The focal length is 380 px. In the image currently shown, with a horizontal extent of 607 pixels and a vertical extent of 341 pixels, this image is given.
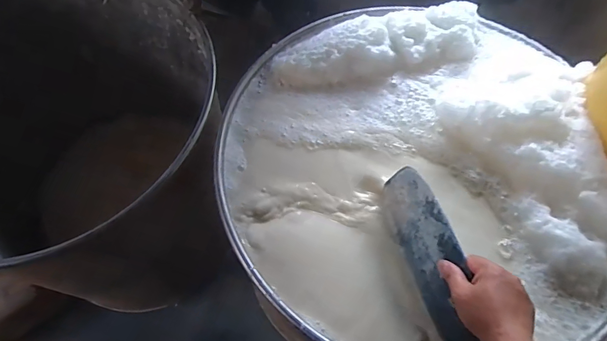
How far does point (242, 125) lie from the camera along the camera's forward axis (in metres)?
0.824

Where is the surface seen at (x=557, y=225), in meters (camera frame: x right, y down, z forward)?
(0.436, 0.096, 0.721)

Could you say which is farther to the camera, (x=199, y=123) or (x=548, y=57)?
(x=548, y=57)

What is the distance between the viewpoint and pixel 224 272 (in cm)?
131.6

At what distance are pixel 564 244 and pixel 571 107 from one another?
0.269 m

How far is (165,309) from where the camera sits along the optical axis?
127.8 centimetres

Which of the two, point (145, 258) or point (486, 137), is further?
point (145, 258)

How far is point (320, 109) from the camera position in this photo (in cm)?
85.4

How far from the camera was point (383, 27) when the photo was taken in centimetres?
88.3

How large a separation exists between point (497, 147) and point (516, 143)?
0.108 feet

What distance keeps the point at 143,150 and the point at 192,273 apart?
663 millimetres

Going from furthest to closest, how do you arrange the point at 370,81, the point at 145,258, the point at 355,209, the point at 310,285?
the point at 145,258
the point at 370,81
the point at 355,209
the point at 310,285

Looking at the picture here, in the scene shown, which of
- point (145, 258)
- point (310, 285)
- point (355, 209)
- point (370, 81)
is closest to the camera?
point (310, 285)

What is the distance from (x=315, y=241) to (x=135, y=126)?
1.161 m

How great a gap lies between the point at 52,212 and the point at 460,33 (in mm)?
1427

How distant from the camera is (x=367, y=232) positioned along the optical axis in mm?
751

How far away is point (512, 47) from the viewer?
912 mm

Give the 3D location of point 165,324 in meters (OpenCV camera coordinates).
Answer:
(-0.474, 0.528, 1.270)

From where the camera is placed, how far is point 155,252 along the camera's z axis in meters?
1.143

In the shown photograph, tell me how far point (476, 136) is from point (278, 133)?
1.292ft

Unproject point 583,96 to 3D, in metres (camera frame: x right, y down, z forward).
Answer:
(0.528, -0.142, 0.798)

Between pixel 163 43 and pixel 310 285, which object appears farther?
pixel 163 43

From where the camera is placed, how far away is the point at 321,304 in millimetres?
682
